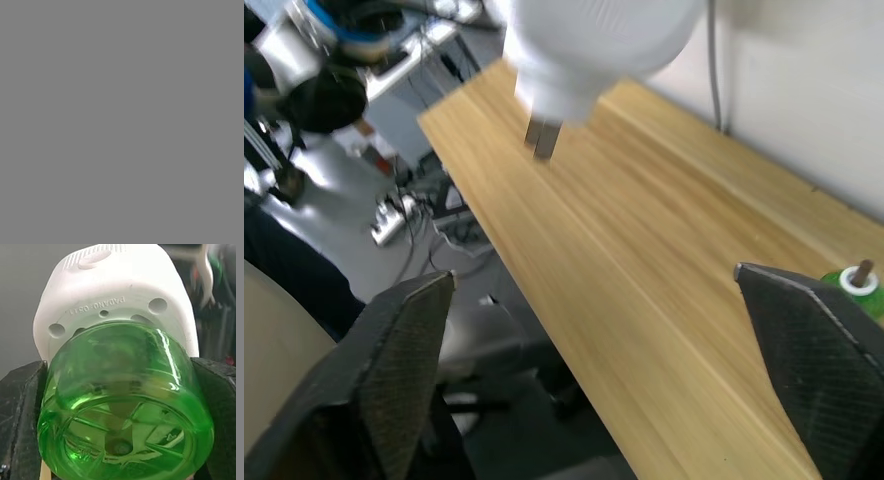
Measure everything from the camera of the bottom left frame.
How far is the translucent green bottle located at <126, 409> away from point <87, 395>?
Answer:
about 1.0 cm
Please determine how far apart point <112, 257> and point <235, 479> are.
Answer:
about 7.4 cm
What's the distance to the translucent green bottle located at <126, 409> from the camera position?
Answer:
about 7.9 cm
